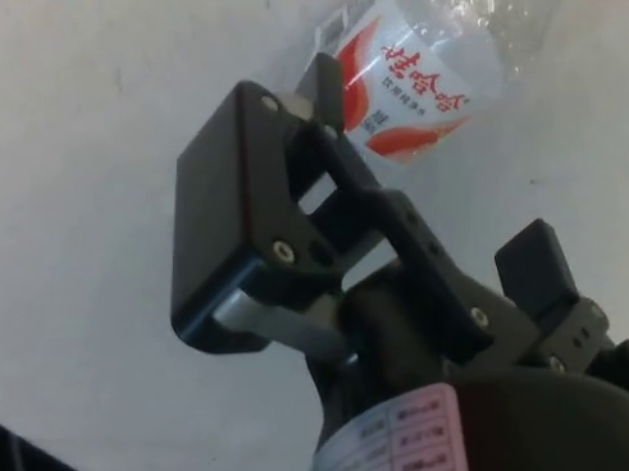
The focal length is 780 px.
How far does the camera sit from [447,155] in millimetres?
387

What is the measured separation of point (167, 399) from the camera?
0.576 metres

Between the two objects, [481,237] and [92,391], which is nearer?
[481,237]

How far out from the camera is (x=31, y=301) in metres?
0.493

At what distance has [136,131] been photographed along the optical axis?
0.386m

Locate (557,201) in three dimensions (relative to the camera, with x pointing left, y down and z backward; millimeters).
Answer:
(-127, -18, -405)

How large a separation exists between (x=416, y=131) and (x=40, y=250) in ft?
0.850

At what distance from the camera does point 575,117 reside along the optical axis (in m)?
0.366

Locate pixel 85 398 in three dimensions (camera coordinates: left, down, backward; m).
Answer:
(0.170, 0.121, -0.580)

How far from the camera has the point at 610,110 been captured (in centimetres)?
36.2

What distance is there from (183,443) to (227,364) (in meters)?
0.129

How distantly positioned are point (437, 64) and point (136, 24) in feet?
0.464

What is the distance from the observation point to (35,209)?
43.1 centimetres

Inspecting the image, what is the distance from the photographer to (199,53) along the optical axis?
0.352m

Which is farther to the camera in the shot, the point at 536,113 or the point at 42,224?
the point at 42,224

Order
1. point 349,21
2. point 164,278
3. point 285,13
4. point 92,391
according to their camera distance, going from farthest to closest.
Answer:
point 92,391 > point 164,278 > point 285,13 > point 349,21

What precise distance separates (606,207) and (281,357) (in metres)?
0.234

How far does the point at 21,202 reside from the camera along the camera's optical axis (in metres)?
0.428

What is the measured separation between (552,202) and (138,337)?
27.8 cm

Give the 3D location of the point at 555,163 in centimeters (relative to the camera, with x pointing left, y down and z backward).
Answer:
(-11.9, -3.6, -38.6)

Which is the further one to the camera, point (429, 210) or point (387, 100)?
point (429, 210)

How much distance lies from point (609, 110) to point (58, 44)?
0.250 m

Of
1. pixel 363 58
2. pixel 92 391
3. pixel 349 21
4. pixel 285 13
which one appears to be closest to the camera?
pixel 363 58
